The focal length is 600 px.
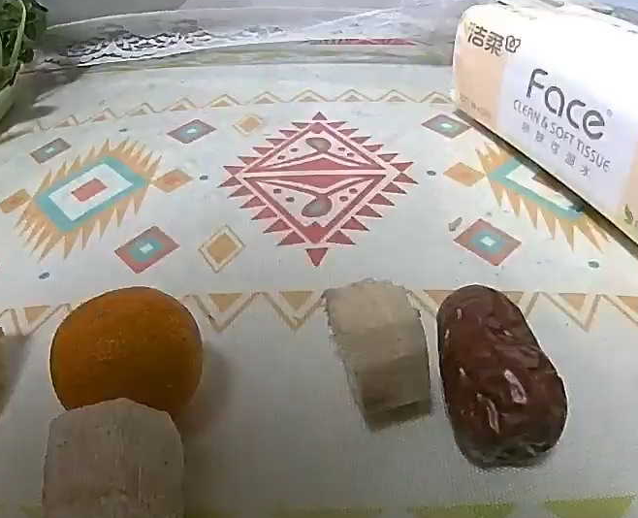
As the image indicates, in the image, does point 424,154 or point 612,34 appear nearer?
point 612,34

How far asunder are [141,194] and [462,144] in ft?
0.440

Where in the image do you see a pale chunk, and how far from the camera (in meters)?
[114, 496], 0.096 meters

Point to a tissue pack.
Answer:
[631, 127]

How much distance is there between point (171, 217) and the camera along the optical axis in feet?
0.695

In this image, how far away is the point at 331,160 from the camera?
239 millimetres

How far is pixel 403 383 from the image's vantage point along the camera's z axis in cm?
12.7

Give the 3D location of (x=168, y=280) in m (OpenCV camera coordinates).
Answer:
(-0.047, 0.006, 0.184)

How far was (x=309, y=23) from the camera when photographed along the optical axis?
32.7 centimetres

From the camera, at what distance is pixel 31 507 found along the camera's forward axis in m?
0.122

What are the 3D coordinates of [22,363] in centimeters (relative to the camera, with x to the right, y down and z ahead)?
(-8.8, 2.6, 16.0)

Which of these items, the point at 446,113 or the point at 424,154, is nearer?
the point at 424,154

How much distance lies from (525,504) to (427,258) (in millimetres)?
88

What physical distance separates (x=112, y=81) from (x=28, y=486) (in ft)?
0.888

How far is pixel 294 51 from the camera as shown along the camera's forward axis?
1.113ft

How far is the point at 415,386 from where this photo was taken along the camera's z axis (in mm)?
128

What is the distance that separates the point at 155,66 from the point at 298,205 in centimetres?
19.2

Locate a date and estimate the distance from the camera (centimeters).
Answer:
(500, 379), 11.8 centimeters

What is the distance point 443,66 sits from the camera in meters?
0.331

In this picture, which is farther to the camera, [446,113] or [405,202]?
[446,113]
